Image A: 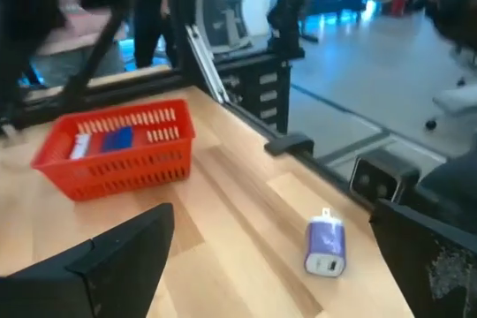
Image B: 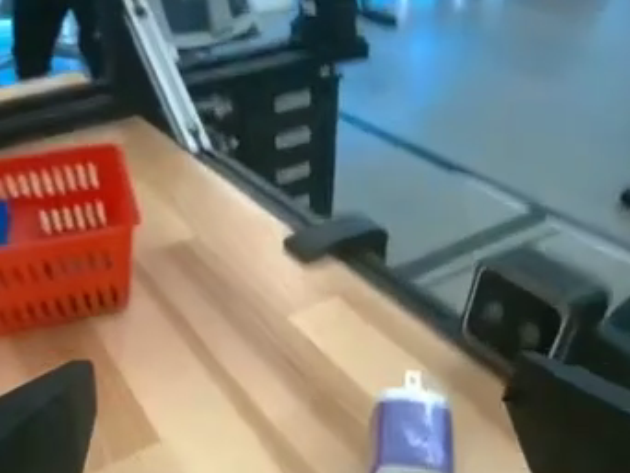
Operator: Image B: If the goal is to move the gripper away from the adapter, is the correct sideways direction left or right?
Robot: Left
